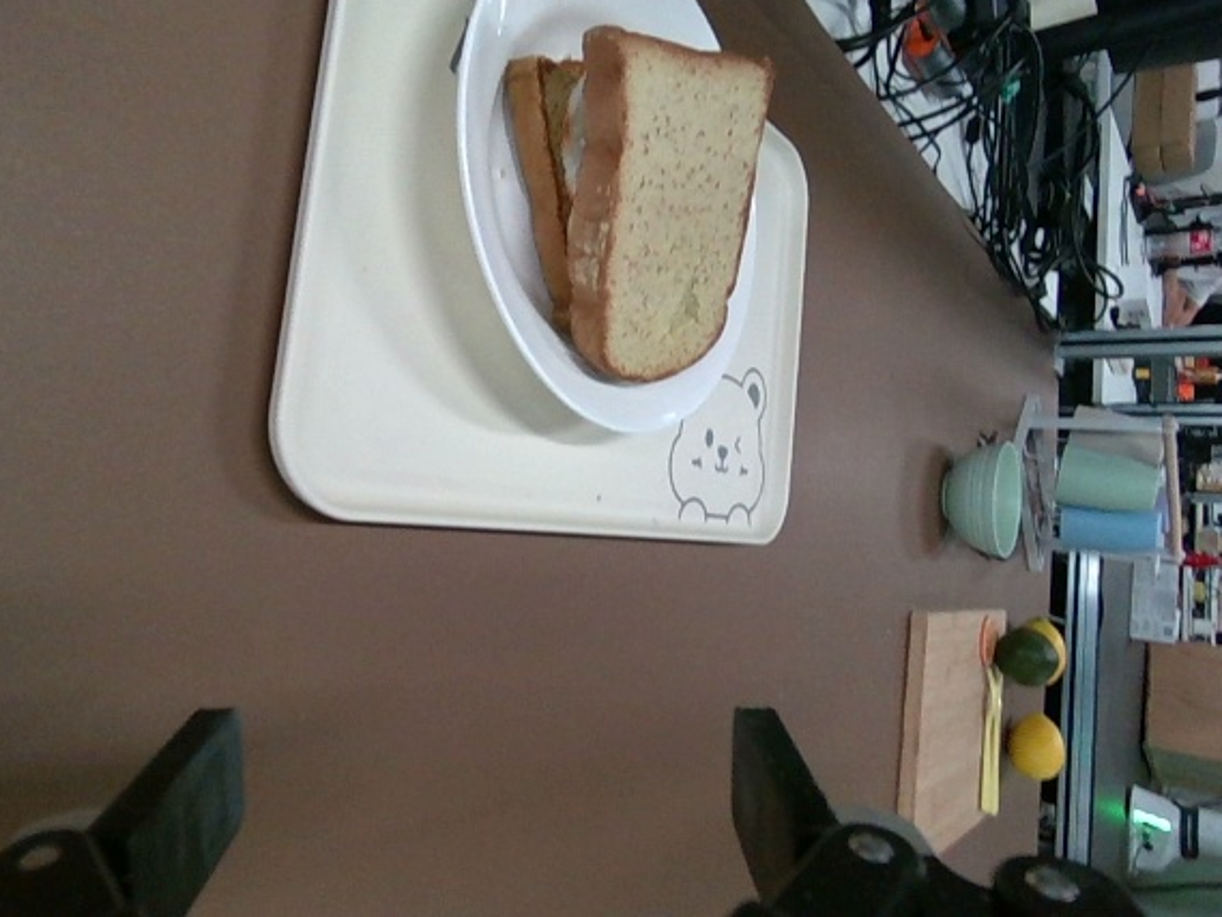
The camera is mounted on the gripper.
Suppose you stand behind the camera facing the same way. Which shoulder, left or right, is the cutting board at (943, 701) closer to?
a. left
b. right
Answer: b
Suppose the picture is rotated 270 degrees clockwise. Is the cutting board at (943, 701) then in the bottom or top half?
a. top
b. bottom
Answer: a
